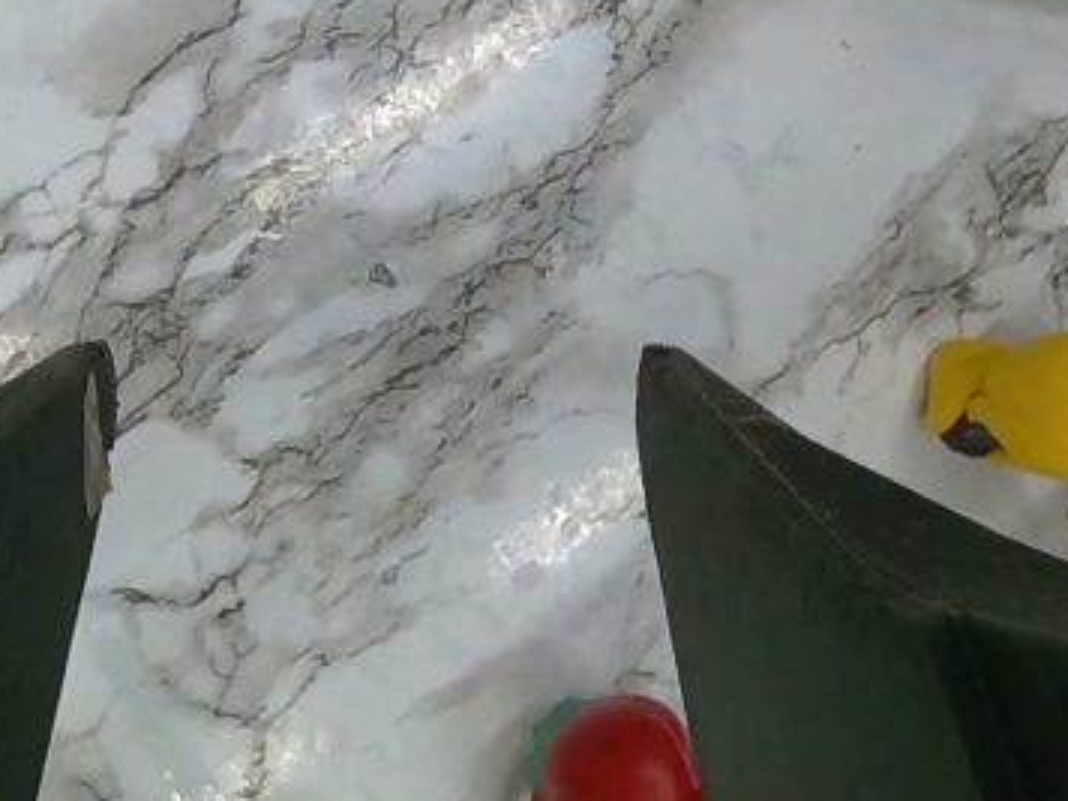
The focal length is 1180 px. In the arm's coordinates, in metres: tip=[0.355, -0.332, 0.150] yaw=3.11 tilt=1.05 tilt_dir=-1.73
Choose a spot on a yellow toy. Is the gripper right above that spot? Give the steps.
Yellow toy: pixel (1063, 406)
Spot straight below the gripper: (272, 394)
Error right in the image ≈ 0.175 m
Error up in the image ≈ -0.003 m
Image right, in the arm's axes = (cos(yaw), sin(yaw)) = (cos(3.11), sin(3.11)) = (-1.000, 0.032)
Image up, in the arm's axes = (-sin(yaw), cos(yaw)) = (-0.032, -1.000)
Move = error right × image right + error up × image up = 0.175 × (-1.000, 0.032) + (-0.003) × (-0.032, -1.000) = (-0.175, 0.009) m
New position = tip + move = (0.355, -0.332) + (-0.175, 0.009) = (0.180, -0.323) m
Distance to move = √((-0.175)² + 0.009²) = 0.175 m
Lined up (within 0.02 m)? 0.175 ≥ 0.02, so no
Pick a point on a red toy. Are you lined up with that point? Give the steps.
Red toy: pixel (616, 784)
Spot straight below the gripper: (272, 394)
Error right in the image ≈ 0.067 m
Error up in the image ≈ -0.079 m
Image right, in the arm's axes = (cos(yaw), sin(yaw)) = (cos(3.11), sin(3.11)) = (-1.000, 0.032)
Image up, in the arm's axes = (-sin(yaw), cos(yaw)) = (-0.032, -1.000)
Move = error right × image right + error up × image up = 0.067 × (-1.000, 0.032) + (-0.079) × (-0.032, -1.000) = (-0.064, 0.081) m
New position = tip + move = (0.355, -0.332) + (-0.064, 0.081) = (0.291, -0.251) m
Distance to move = √((-0.064)² + 0.081²) = 0.103 m
Lined up (within 0.02 m)? 0.103 ≥ 0.02, so no
